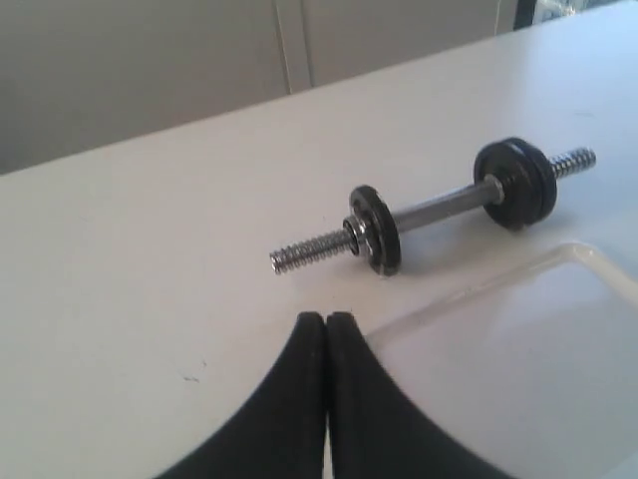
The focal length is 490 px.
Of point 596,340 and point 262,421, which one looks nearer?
point 262,421

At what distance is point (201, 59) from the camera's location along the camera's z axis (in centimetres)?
100.1

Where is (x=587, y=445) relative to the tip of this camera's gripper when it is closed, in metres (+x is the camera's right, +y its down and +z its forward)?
(0.184, 0.125, 0.220)

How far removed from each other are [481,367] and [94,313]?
364 millimetres

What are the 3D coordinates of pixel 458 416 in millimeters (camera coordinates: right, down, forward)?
(105, 148, 368)

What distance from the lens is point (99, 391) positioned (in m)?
0.42

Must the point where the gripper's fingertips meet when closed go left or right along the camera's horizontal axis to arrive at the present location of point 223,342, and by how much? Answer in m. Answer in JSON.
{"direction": "left", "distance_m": 0.086}

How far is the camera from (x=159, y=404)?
0.40 m

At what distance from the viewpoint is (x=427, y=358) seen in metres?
0.41

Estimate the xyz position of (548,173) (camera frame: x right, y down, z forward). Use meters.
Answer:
(0.213, -0.041, 0.455)

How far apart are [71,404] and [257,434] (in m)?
0.41

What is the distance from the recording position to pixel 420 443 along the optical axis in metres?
0.07

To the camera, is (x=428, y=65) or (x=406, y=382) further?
(x=428, y=65)

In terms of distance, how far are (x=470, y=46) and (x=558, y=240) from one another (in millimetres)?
497

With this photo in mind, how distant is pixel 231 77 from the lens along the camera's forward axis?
1.04m

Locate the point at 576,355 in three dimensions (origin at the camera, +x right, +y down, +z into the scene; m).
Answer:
(0.206, 0.110, 0.393)

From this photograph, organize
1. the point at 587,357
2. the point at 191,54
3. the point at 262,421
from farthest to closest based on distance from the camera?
the point at 191,54, the point at 587,357, the point at 262,421

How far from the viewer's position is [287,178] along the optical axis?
0.62 metres

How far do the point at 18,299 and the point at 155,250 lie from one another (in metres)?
0.14

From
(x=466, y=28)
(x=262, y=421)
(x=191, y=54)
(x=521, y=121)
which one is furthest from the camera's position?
(x=466, y=28)

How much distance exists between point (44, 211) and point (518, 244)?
564mm

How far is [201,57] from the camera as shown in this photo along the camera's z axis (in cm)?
99.9

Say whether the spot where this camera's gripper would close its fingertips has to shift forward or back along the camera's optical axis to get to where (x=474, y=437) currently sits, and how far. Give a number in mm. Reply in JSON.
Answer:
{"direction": "forward", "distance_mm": 234}

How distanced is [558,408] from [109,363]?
0.37m

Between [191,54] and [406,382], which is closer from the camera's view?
[406,382]

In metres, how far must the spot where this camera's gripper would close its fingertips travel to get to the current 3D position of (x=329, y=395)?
0.03

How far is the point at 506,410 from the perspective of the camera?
0.37 m
